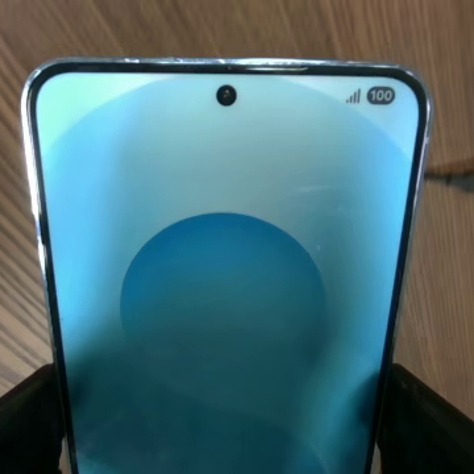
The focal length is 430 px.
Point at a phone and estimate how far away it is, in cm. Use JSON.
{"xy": [227, 169], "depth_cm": 7.5}
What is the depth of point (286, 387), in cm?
8.8
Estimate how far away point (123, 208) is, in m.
0.077
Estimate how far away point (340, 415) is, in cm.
8.9
